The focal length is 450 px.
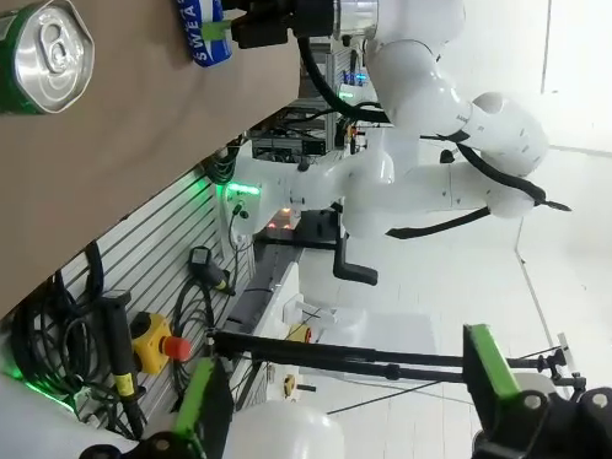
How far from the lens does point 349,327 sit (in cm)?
136.7

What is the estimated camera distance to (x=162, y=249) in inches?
31.86

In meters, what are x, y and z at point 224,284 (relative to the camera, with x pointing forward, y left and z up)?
(1.048, 0.195, -0.131)

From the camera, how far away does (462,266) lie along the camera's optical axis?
438.0 centimetres

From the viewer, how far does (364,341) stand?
1379mm

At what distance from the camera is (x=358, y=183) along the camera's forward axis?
0.971 meters

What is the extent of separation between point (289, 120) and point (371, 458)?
2.219 m

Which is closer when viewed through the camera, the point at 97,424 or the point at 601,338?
the point at 97,424

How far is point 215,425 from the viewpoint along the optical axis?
12.8cm

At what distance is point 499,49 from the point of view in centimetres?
382.8

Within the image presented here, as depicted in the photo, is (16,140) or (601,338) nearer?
(16,140)

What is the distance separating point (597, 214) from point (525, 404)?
5096 millimetres

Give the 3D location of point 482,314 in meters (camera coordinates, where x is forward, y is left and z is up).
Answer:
(3.683, -1.548, -0.766)

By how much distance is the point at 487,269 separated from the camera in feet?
14.171

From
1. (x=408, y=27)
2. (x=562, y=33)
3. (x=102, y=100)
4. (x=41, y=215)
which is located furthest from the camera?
(x=562, y=33)

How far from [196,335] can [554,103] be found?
424.2 centimetres

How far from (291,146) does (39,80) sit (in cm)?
275.7

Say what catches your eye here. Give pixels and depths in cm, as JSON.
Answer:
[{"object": "blue can", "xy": [198, 12], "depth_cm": 48.1}, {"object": "green can", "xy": [11, 59], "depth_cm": 14.4}]
